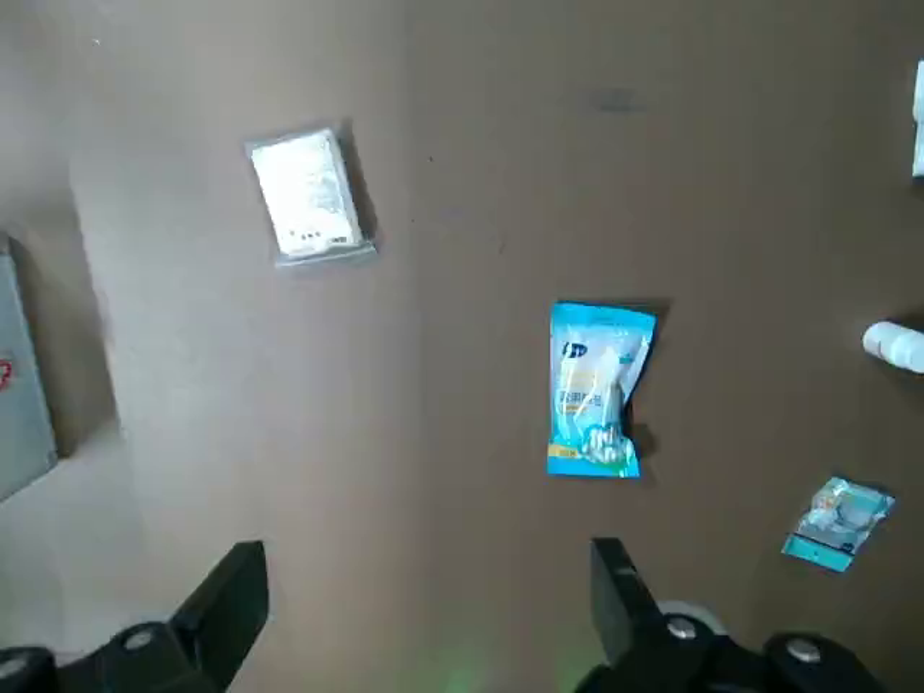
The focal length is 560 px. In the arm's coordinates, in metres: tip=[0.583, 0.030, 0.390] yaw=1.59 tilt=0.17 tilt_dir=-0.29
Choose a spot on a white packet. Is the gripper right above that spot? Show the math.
White packet: pixel (311, 195)
Spot straight below the gripper: (476, 294)
Error right in the image ~ -0.142 m
Error up in the image ~ 0.092 m
Image right, in the arm's axes = (cos(yaw), sin(yaw)) = (cos(1.59), sin(1.59)) = (-0.019, 1.000)
Image up, in the arm's axes = (-sin(yaw), cos(yaw)) = (-1.000, -0.019)
Move = error right * image right + error up * image up = -0.142 * (-0.019, 1.000) + 0.092 * (-1.000, -0.019) = (-0.089, -0.144) m
Goal = tip + move = (0.583, 0.030) + (-0.089, -0.144) = (0.494, -0.114) m
Distance to move = sqrt((-0.089)**2 + (-0.144)**2) = 0.169 m
Lined up (within 0.02 m)? 0.169 >= 0.02, so no
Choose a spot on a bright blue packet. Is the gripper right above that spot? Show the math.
Bright blue packet: pixel (596, 386)
Spot straight below the gripper: (476, 294)
Error right in the image ~ 0.113 m
Error up in the image ~ -0.085 m
Image right, in the arm's axes = (cos(yaw), sin(yaw)) = (cos(1.59), sin(1.59)) = (-0.019, 1.000)
Image up, in the arm's axes = (-sin(yaw), cos(yaw)) = (-1.000, -0.019)
Move = error right * image right + error up * image up = 0.113 * (-0.019, 1.000) + (-0.085) * (-1.000, -0.019) = (0.083, 0.115) m
Goal = tip + move = (0.583, 0.030) + (0.083, 0.115) = (0.666, 0.145) m
Distance to move = sqrt(0.083**2 + 0.115**2) = 0.142 m
Lined up (within 0.02 m)? 0.142 >= 0.02, so no
